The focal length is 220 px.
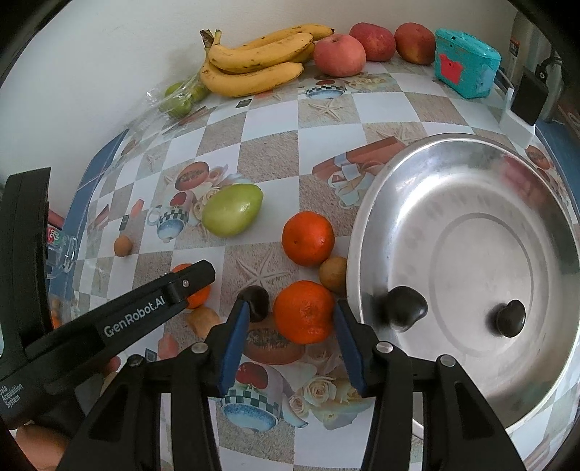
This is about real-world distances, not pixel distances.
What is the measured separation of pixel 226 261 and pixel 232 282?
0.021 meters

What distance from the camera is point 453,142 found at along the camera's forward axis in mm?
127

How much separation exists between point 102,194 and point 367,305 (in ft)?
1.577

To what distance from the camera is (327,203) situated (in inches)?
6.96

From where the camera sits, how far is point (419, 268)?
139 millimetres

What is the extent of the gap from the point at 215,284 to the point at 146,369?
0.122 m

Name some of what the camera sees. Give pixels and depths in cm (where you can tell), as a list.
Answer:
- teal box (466, 67)
- silver plate (471, 188): 14.0 cm
- dark fruit (256, 303): 14.6 cm
- green mango (232, 209): 16.4 cm

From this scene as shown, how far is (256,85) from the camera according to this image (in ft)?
0.816

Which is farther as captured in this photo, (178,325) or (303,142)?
(303,142)

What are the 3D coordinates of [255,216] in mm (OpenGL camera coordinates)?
(-28, 27, -178)

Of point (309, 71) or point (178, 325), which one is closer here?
point (178, 325)

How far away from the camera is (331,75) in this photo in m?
0.237

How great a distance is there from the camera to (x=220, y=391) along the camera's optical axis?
0.063 m

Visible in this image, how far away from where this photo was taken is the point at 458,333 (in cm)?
11.6

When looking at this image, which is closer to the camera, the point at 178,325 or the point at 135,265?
the point at 178,325

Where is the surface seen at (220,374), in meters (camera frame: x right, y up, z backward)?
(-0.024, -0.044, -0.067)

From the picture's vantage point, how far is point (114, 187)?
1.000 ft
